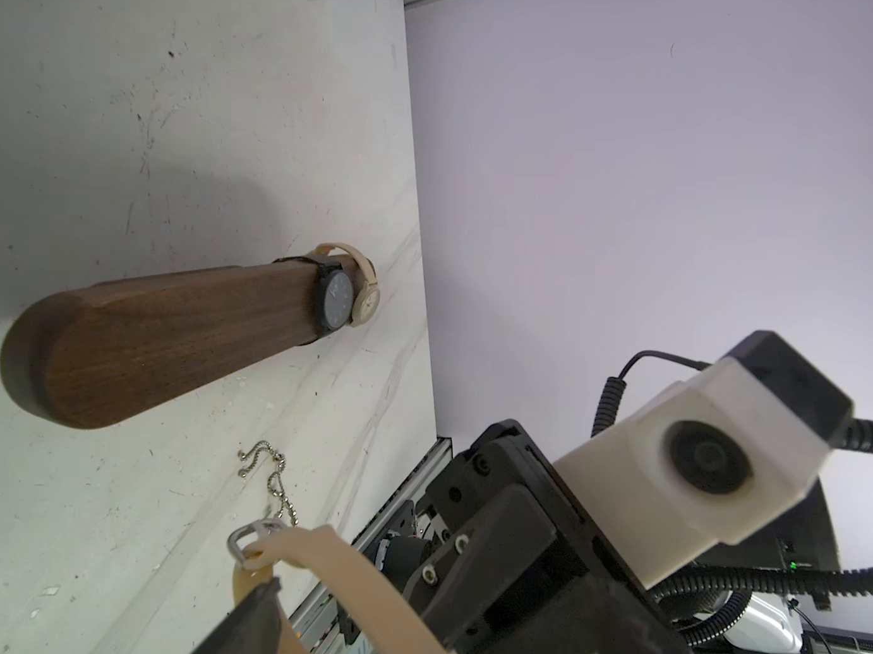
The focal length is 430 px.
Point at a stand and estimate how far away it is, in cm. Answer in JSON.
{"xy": [163, 347], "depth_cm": 18.5}
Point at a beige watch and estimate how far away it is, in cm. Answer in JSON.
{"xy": [345, 582], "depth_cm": 10.6}
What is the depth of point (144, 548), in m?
0.261
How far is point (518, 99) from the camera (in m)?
0.690
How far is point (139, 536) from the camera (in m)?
0.257
